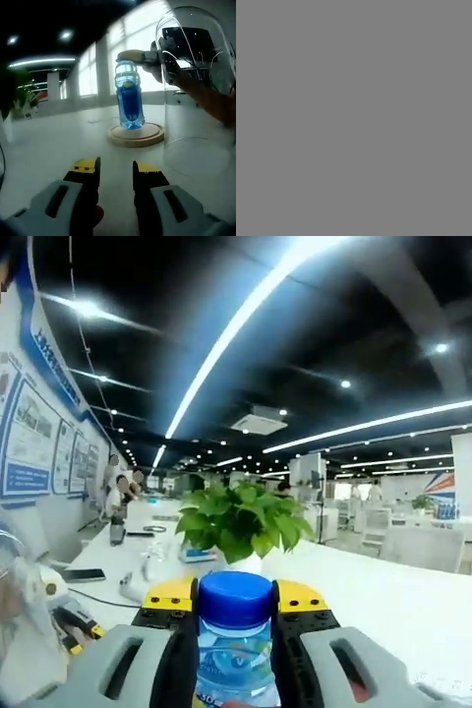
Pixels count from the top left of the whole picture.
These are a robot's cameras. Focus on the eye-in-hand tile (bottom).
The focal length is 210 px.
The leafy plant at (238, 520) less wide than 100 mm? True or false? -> false
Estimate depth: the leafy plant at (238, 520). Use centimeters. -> 50 cm
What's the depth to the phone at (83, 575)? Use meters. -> 0.42 m
